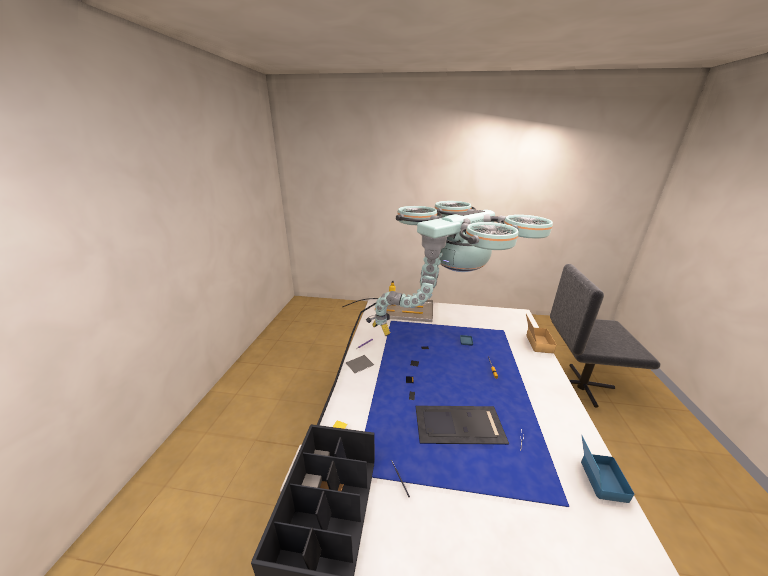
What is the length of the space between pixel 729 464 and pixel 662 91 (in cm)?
310.2

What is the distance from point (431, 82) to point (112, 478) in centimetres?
400.6

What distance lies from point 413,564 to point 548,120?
3.604 meters

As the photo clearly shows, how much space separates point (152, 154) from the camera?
6.496 feet

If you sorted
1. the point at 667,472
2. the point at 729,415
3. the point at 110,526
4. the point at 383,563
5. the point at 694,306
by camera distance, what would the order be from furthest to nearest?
the point at 694,306 > the point at 729,415 > the point at 667,472 > the point at 110,526 > the point at 383,563

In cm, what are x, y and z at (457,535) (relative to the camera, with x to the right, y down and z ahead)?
(26.0, 87.5, 108.6)

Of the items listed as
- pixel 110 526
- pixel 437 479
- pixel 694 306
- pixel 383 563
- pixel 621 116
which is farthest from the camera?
pixel 621 116

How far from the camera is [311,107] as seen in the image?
3.284 m

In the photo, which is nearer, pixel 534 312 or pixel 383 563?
pixel 383 563

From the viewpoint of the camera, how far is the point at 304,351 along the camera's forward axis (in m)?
3.203

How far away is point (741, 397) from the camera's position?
2246mm

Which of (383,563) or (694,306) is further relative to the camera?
(694,306)

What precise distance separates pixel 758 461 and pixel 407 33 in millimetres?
3697

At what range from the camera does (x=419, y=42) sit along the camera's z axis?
210.4cm

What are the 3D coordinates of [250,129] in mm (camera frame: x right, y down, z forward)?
(-1312, -1557, 3018)

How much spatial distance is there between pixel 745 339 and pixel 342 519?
3051mm

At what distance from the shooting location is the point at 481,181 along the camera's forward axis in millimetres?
3357

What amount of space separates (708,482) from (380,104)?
401.3cm

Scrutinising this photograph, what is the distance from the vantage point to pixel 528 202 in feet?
11.091

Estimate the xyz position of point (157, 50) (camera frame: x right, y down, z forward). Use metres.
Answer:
(-1.447, -1.517, 1.962)

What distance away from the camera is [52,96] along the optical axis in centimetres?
144.3

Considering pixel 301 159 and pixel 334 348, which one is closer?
pixel 334 348

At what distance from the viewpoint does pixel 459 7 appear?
1.543m
